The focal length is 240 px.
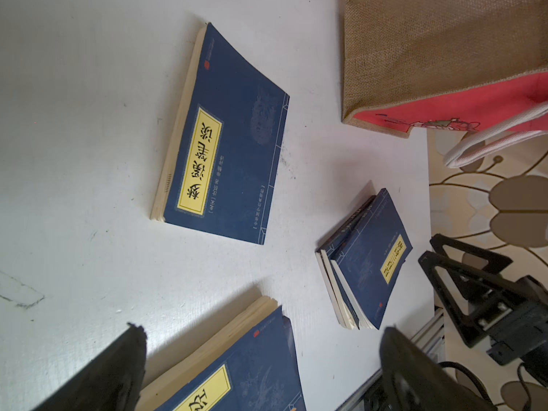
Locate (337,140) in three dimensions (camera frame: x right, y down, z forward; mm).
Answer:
(102, -99, 398)

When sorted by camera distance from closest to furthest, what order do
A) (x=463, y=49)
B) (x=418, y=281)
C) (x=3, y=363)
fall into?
1. (x=3, y=363)
2. (x=463, y=49)
3. (x=418, y=281)

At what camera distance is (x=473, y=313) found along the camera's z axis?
0.244 meters

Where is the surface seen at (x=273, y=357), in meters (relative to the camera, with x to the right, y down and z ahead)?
(-0.002, 0.159, 0.274)

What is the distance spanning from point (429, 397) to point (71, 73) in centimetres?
27.3

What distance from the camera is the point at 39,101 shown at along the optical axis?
0.170 metres

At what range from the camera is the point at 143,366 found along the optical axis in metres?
0.092

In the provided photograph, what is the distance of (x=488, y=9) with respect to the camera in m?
0.292

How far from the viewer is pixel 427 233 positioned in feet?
2.060

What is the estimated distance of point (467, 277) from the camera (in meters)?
0.255

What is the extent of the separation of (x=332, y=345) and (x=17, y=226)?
0.393 meters

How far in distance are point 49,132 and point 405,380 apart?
0.252 metres

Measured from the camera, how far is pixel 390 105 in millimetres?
350

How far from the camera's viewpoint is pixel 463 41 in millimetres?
306

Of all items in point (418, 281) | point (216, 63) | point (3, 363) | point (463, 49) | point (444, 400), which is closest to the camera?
point (444, 400)

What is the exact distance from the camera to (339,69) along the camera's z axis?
0.404 metres

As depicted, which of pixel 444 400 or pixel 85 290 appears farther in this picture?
pixel 85 290

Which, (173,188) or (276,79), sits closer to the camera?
(173,188)

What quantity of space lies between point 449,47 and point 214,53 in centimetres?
29.5

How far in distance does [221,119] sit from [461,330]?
31.0 centimetres

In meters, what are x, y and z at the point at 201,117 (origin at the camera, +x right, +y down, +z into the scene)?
(-0.070, -0.080, 0.229)

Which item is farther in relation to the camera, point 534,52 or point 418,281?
point 418,281

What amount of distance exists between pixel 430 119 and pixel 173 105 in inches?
14.49
